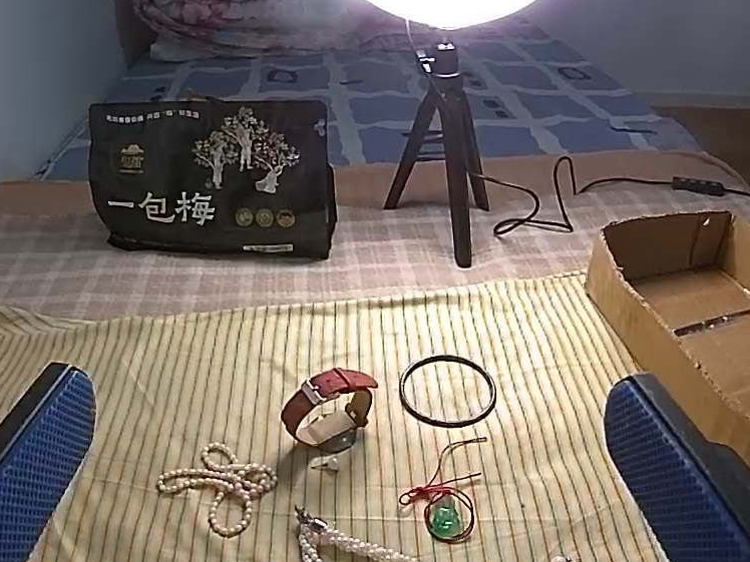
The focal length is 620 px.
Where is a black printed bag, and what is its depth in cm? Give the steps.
Pixel: (199, 173)
Opposite edges: (211, 253), (212, 100)
Size in the image = √((212 − 211)² + (253 − 100)²) = 153 px
Physical size ≈ 14.3 cm
Depth = focal length × physical size ÷ size in the image = 620 × 14.3 ÷ 153 = 57.9 cm
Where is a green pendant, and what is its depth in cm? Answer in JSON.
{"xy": [443, 517], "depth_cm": 32.7}
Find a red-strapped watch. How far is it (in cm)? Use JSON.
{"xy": [332, 431], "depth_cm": 38.6}
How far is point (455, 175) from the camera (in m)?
0.574
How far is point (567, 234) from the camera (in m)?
0.609
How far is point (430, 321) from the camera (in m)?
0.492
